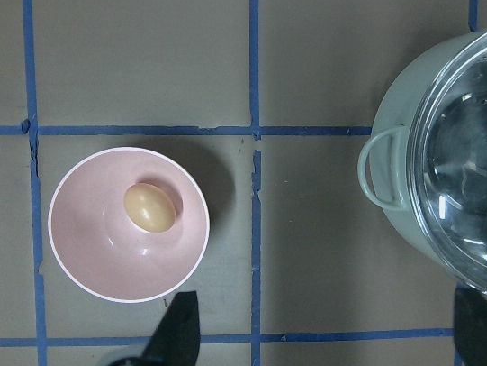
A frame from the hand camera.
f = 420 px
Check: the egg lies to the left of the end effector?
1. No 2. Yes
2

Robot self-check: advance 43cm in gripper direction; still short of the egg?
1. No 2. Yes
1

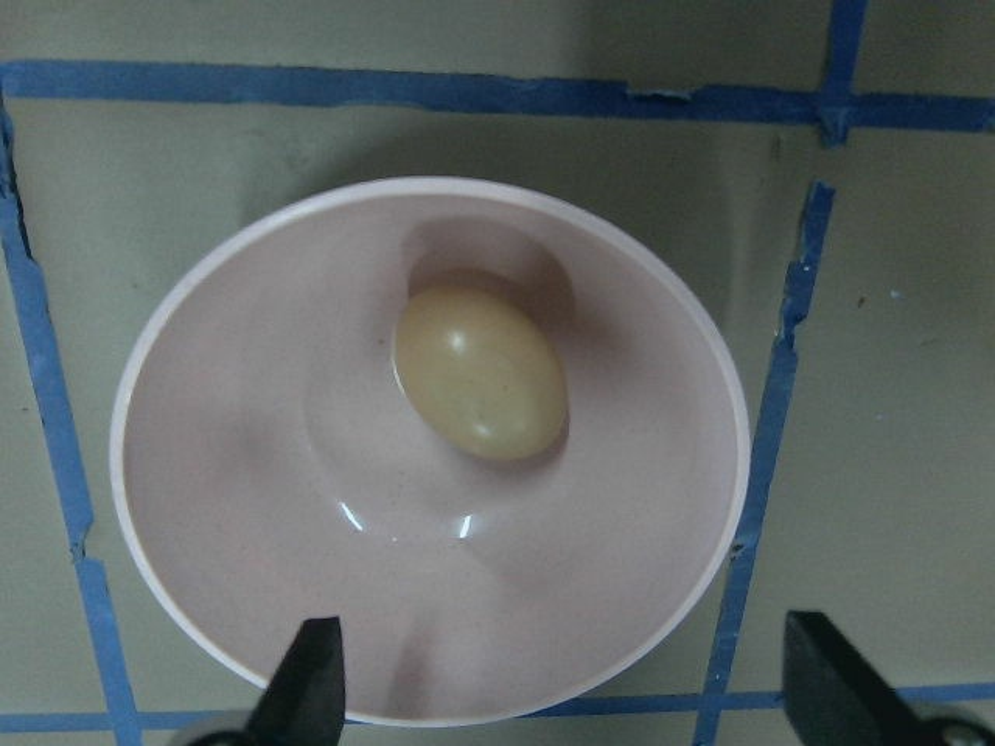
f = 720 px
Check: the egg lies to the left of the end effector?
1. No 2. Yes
2

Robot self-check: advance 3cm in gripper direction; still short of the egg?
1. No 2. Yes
2

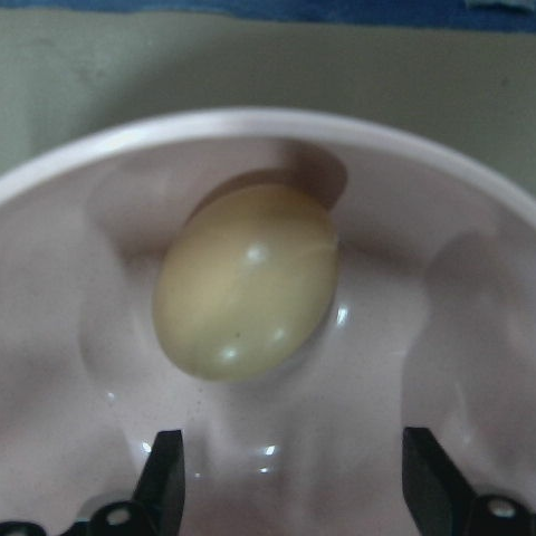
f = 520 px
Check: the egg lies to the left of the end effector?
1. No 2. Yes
2

